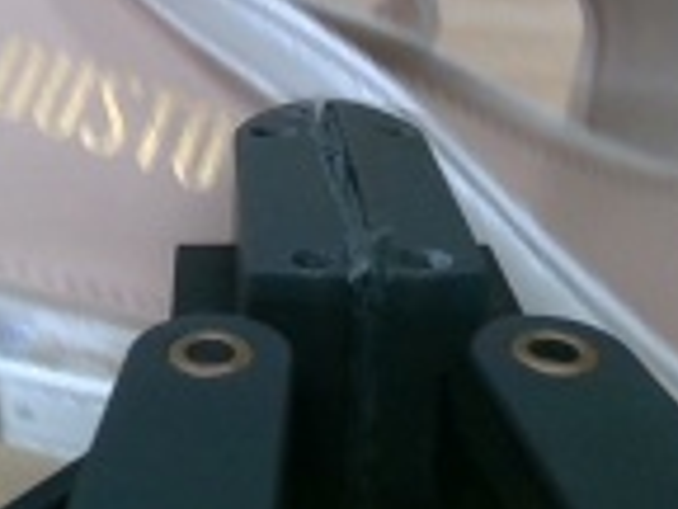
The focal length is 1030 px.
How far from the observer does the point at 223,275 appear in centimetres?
9.5

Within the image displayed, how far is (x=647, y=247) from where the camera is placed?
147 mm

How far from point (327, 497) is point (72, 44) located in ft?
0.28

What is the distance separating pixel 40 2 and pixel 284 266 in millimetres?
85

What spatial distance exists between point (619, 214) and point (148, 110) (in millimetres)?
69

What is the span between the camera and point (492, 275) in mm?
88

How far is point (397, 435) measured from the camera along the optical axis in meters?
0.09

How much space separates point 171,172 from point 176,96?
0.01 meters

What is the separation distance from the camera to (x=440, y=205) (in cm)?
9.4

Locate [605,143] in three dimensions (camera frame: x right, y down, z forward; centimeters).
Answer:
(4.0, -1.7, 15.8)

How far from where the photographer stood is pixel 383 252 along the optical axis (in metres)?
0.09

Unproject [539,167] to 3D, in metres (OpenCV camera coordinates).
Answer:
(0.030, -0.014, 0.160)

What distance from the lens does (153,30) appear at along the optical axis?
0.475 ft

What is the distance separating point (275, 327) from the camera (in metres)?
0.08

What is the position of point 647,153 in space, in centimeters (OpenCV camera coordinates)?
(4.6, -1.6, 16.0)

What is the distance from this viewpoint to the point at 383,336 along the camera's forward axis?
0.08m
